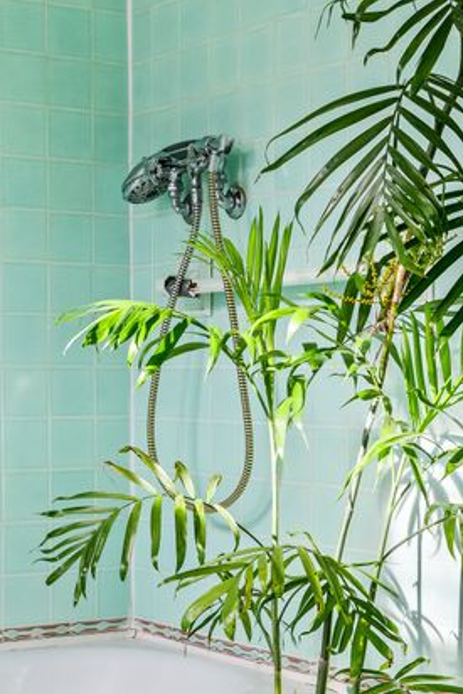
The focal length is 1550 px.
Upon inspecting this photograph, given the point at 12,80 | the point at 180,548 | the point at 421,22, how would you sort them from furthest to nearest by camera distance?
the point at 12,80, the point at 421,22, the point at 180,548

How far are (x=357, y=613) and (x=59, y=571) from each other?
1.53 feet

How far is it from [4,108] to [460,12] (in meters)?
1.42

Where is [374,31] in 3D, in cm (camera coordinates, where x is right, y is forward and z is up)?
(26, 287, 58)

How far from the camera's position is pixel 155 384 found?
3206 millimetres

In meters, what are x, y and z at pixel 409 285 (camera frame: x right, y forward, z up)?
(0.28, 2.42, 0.09)

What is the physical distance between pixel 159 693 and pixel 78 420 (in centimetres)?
66

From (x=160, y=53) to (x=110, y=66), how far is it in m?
0.14

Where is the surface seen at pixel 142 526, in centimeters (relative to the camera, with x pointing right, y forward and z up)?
(-20, 348, -41)

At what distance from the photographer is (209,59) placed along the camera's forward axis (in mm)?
3349

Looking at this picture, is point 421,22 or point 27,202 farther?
point 27,202

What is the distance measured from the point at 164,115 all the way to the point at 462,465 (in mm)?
1268

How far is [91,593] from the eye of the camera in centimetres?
351

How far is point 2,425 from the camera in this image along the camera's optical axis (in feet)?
11.2

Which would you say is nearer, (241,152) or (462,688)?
(462,688)

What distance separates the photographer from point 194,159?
325 cm

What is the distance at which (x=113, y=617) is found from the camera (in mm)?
3552

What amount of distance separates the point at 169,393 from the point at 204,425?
0.54 ft

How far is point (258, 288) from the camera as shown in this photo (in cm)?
261

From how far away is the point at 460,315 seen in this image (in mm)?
2296

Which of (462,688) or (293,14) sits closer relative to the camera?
(462,688)

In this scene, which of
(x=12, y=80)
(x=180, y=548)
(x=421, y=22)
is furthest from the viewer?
(x=12, y=80)

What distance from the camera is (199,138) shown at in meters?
3.33
